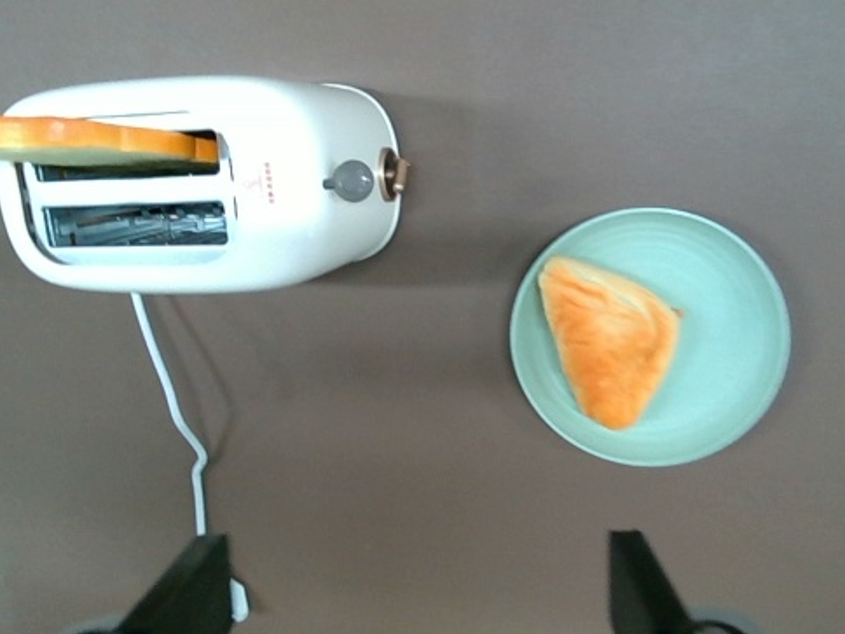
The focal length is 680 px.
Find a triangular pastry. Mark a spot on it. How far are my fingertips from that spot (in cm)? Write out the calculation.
Where the fingertips would meet: at (426, 531), depth ~ 15.5 cm
Triangular pastry: at (610, 341), depth ~ 47.9 cm
Forward = object depth - fingertip depth = 47.9 - 15.5 = 32.4 cm
Right of the fingertips ~ 11.0 cm
Down from the fingertips ~ -2.4 cm
Distance = sqrt(forward**2 + right**2 + down**2) = sqrt(32.4**2 + 11.0**2 + (-2.4)**2) = 34.3 cm
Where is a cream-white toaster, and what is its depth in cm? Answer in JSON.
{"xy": [290, 238], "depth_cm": 39.2}
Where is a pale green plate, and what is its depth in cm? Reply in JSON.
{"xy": [742, 385], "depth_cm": 50.1}
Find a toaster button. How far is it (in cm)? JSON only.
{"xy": [351, 179], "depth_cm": 38.8}
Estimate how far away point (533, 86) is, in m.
0.496
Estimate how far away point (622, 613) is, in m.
0.129
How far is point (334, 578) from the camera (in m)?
0.625
